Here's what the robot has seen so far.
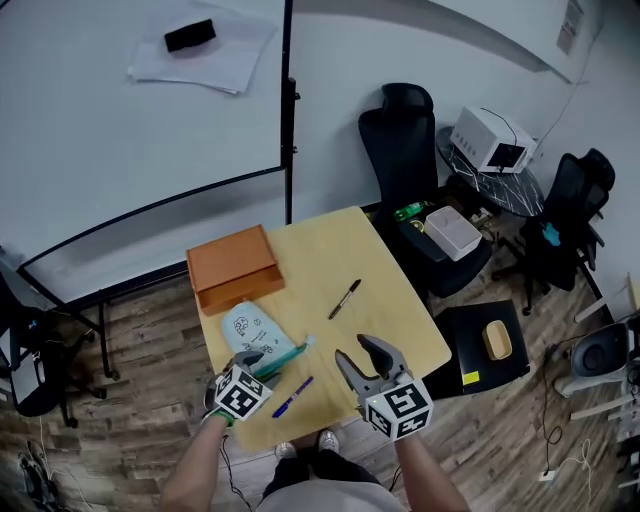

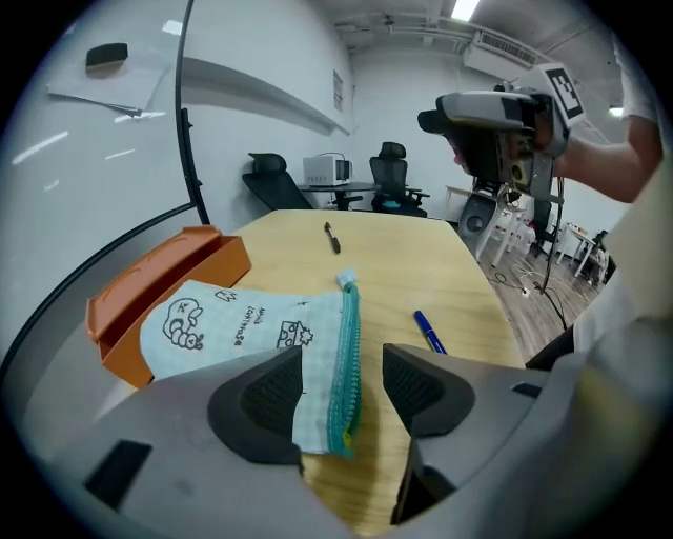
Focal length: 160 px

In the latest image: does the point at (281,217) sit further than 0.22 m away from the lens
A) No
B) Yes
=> B
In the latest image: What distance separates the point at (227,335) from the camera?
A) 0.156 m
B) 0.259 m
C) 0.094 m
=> C
